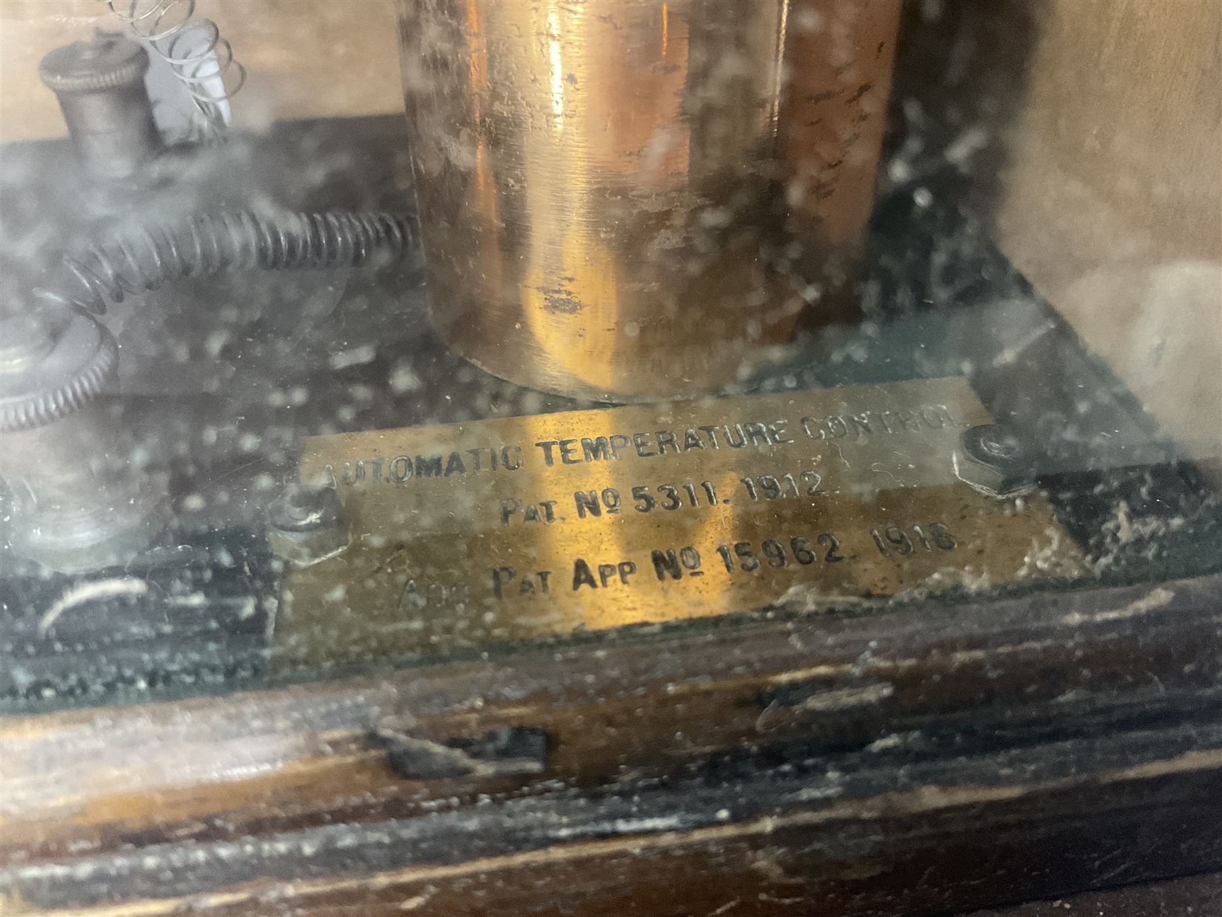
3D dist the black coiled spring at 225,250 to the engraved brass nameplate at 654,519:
60 millimeters
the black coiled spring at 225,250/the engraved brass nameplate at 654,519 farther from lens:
the black coiled spring
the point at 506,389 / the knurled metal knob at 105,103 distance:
57 millimeters
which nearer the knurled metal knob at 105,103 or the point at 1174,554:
the point at 1174,554
